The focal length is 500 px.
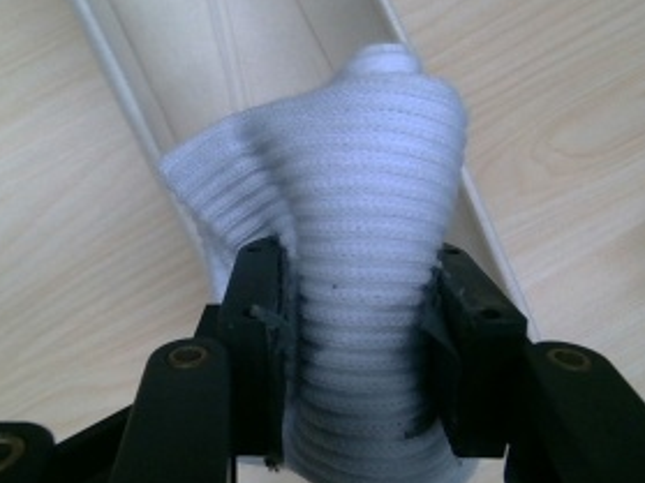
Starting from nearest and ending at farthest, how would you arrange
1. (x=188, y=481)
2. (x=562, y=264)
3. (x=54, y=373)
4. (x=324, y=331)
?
(x=188, y=481), (x=324, y=331), (x=54, y=373), (x=562, y=264)

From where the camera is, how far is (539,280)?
305mm

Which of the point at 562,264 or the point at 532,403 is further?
the point at 562,264

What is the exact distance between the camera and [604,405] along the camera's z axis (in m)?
0.062

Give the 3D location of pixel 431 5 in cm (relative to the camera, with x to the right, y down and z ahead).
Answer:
(6.4, -14.0, 30.2)

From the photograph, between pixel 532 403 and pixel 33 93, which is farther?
pixel 33 93

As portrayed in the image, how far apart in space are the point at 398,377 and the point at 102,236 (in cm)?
23.0

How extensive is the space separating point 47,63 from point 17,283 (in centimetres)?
12.3

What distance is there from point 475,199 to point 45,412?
26.5cm

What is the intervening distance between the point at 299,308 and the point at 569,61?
29.1 centimetres

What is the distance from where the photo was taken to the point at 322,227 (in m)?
0.096

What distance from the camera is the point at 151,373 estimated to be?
0.066 metres

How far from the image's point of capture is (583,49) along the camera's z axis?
0.314 meters

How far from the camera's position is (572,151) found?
31.0 centimetres

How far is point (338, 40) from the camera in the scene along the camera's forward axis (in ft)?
0.936

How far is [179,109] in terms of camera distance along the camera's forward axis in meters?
0.273

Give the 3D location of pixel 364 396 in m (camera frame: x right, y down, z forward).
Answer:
(0.008, 0.028, 0.091)

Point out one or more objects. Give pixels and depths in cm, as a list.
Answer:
- white box [278,47]: 28.1 cm
- cloth [359,220]: 9.4 cm
